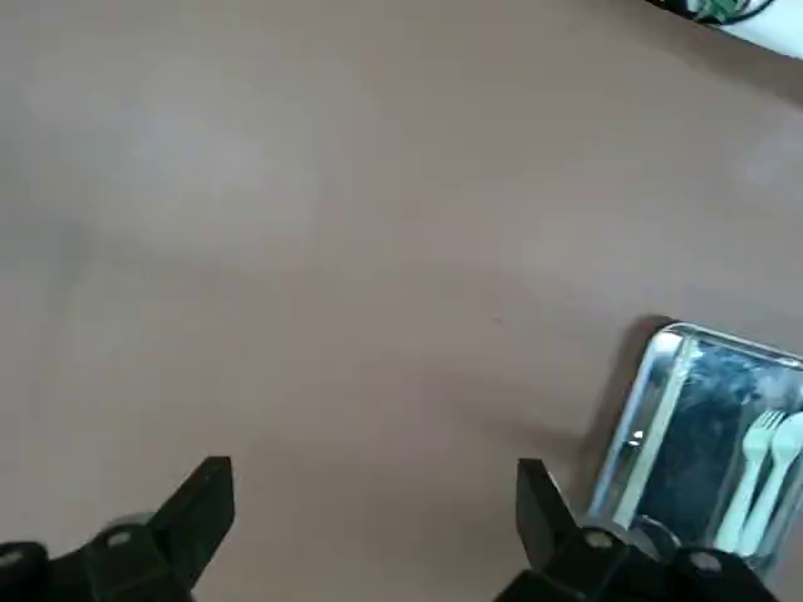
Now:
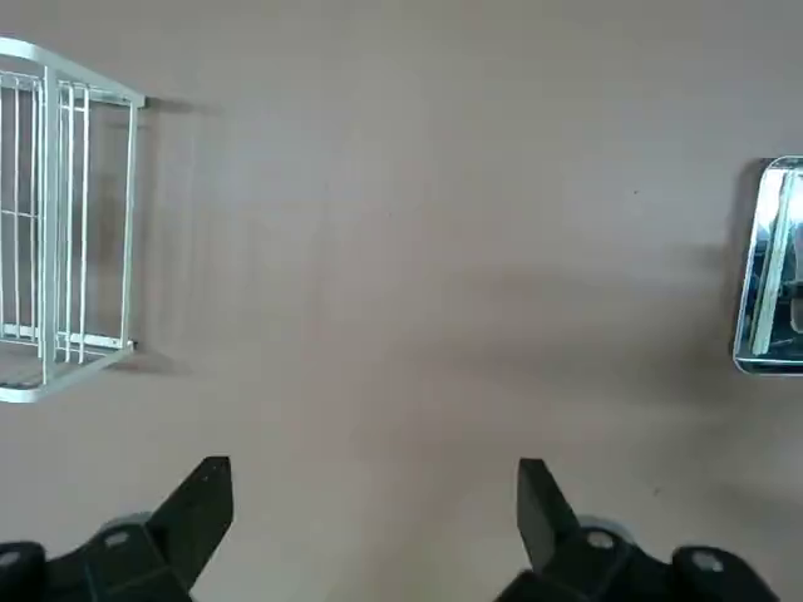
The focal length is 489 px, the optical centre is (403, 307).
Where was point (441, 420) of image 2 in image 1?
hidden
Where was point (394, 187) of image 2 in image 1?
[201, 243]
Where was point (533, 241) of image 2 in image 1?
[370, 353]
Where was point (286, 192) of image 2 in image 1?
[52, 214]
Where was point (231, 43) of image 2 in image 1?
out of view
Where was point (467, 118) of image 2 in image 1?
[314, 177]
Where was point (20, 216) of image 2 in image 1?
out of view
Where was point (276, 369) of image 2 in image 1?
out of view
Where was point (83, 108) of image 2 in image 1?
out of view
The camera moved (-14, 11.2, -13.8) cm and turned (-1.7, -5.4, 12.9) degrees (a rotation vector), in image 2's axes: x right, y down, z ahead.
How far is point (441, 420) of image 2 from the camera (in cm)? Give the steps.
Same point in image 1: hidden, so can't triangulate
Estimated depth ~ 63.6 cm
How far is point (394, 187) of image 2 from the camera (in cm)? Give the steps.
Same point in image 1: (201, 243)
Lens distortion: small
Without the rotation = (201, 243) rotated by (1.7, 5.4, -12.9) degrees = (242, 271)
Shift in x = 242 - 394 = -152 px
Pixels from centre = 242 - 403 = -161 px
Depth = (focal length * move right - pixels from centre * move ahead) / shift = (489 * (-14) - (-161) * (-13.8)) / (-152) = (-6846 - 2221.8) / (-152) = -9067.8 / (-152) = 59.7 cm
